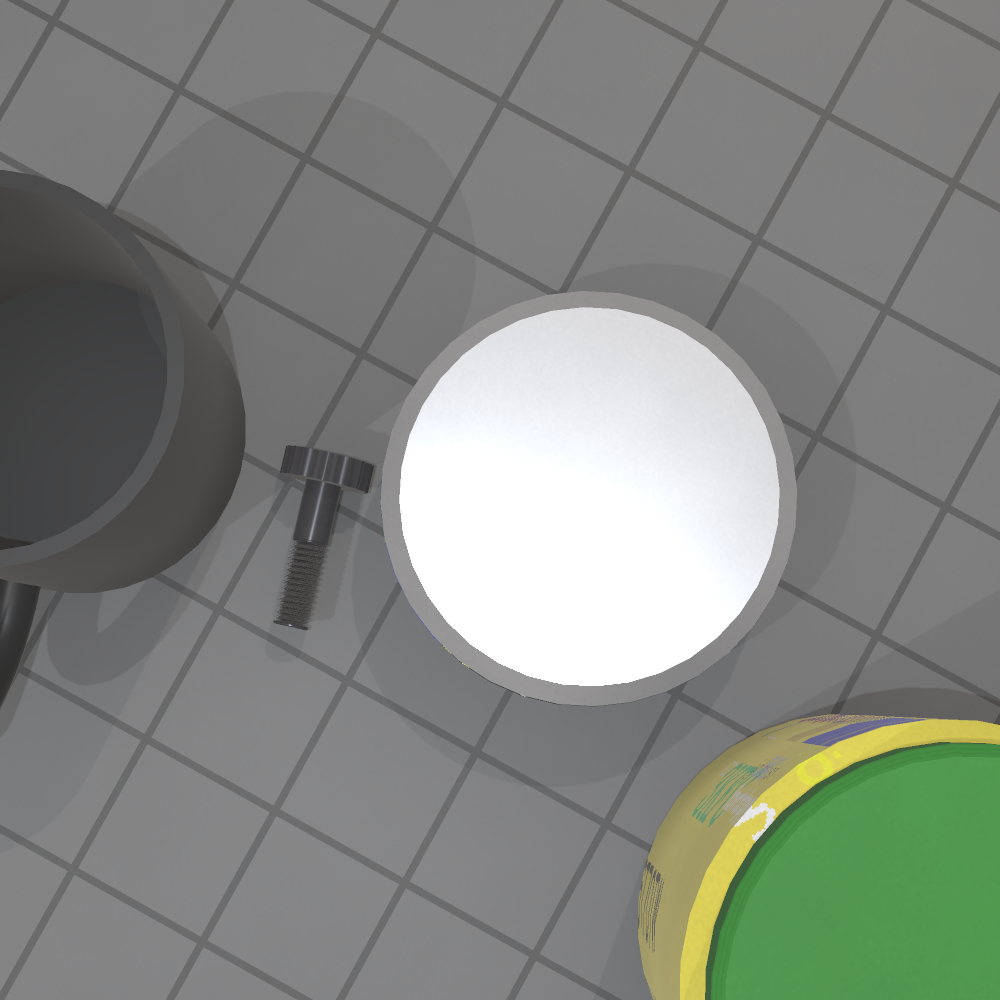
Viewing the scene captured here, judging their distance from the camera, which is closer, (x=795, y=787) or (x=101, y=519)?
(x=795, y=787)

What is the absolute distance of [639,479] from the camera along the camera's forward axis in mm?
498

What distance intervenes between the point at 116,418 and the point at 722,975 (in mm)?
213

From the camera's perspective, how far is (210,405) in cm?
47.0

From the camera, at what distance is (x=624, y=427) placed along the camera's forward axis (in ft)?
1.64

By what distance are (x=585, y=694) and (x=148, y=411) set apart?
0.377 feet

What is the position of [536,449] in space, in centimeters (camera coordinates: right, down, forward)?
(0.7, -1.0, 49.8)

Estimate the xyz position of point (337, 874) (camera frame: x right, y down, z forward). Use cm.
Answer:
(-3.5, 8.0, 52.6)

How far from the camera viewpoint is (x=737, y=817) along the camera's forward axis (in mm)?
402

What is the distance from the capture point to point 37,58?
1.774ft

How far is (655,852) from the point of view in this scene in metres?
0.51

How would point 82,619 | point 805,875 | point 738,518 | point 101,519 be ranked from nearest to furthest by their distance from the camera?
point 805,875 → point 101,519 → point 738,518 → point 82,619

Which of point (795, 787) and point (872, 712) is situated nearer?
point (795, 787)

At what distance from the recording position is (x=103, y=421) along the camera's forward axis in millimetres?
530

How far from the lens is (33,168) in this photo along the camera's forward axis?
53.9cm

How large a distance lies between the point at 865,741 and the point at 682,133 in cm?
18.7

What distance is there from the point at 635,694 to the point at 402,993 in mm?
86
